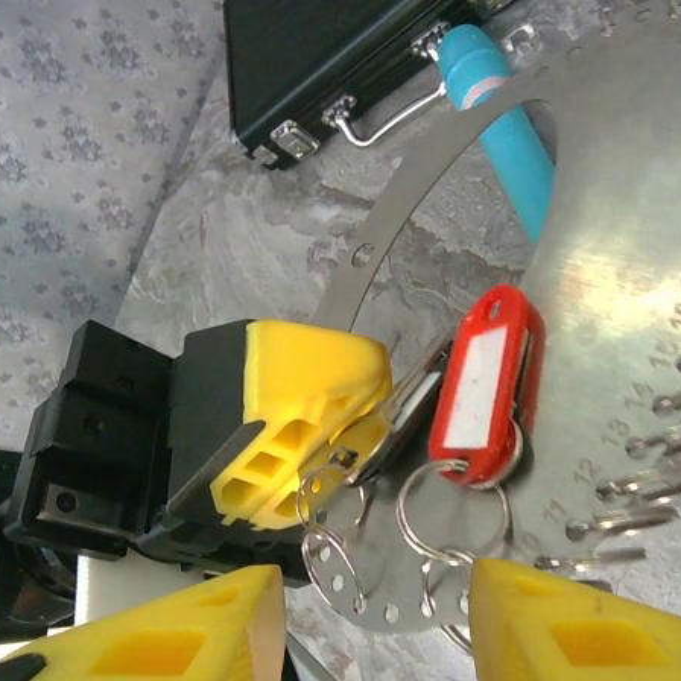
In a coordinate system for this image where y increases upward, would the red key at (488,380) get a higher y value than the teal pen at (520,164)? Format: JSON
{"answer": "no"}

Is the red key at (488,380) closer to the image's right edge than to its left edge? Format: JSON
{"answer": "yes"}

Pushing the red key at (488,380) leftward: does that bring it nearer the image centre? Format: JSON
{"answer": "yes"}

